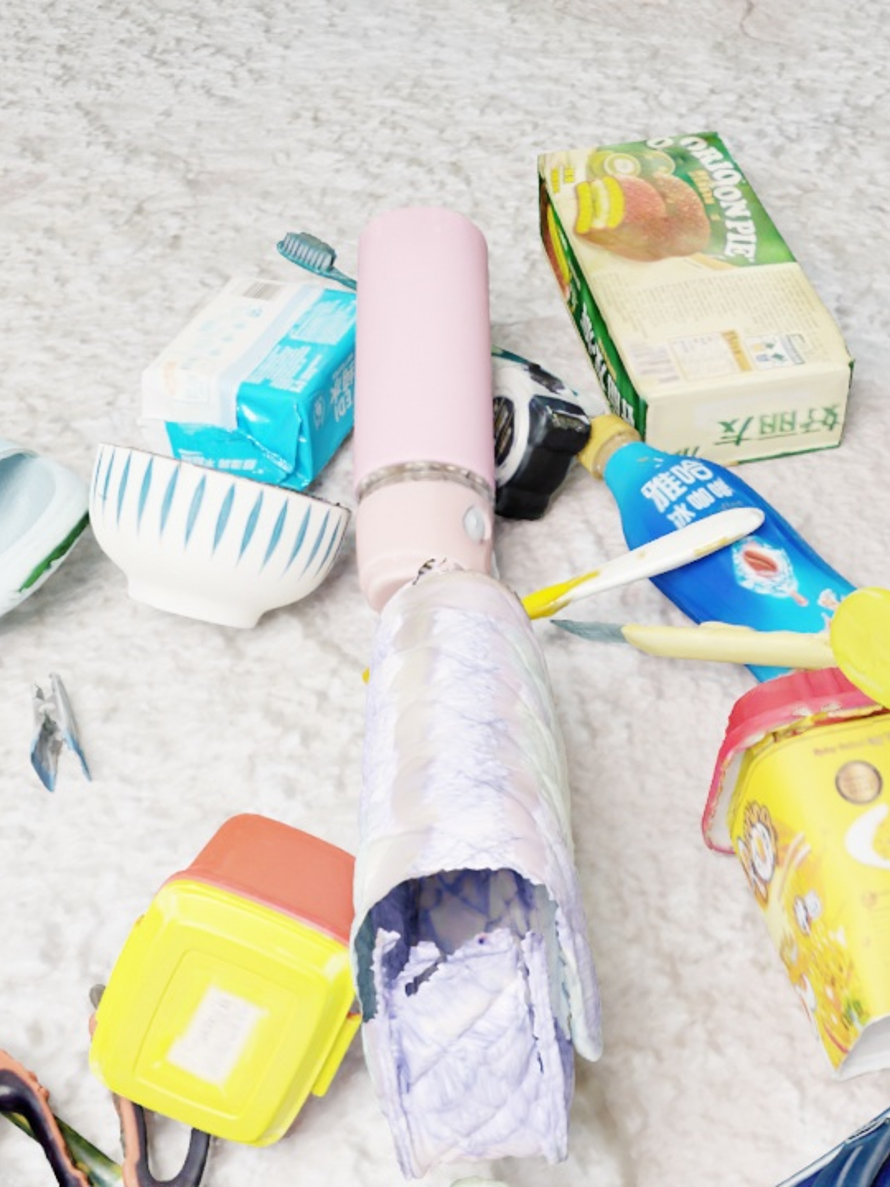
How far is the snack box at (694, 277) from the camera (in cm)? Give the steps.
Edge pixels: (627, 142), (762, 460)
Physical size parallel to the image plane ≈ 19.2 cm
Size in pixels = √((762 − 627)² + (460 − 142)²) = 345 px
Focal length ≈ 1510 px
Depth = focal length × physical size ÷ size in pixels = 1510 × 19.2 ÷ 345 = 84.0 cm
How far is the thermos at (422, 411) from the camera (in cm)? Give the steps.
Edge pixels: (407, 208), (417, 578)
Physical size parallel to the image plane ≈ 17.5 cm
Size in pixels = √((417 − 407)² + (578 − 208)²) = 370 px
Depth = focal length × physical size ÷ size in pixels = 1510 × 17.5 ÷ 370 = 71.4 cm
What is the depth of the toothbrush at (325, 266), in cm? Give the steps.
Edge pixels: (279, 243), (576, 391)
Physical size parallel to the image plane ≈ 17.4 cm
Size in pixels = √((576 − 279)² + (391 − 243)²) = 332 px
Depth = focal length × physical size ÷ size in pixels = 1510 × 17.4 ÷ 332 = 79.1 cm
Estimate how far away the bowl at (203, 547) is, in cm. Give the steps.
Edge pixels: (88, 493), (337, 559)
Physical size parallel to the image plane ≈ 11.7 cm
Size in pixels = √((337 − 88)² + (559 − 493)²) = 258 px
Depth = focal length × physical size ÷ size in pixels = 1510 × 11.7 ÷ 258 = 68.5 cm
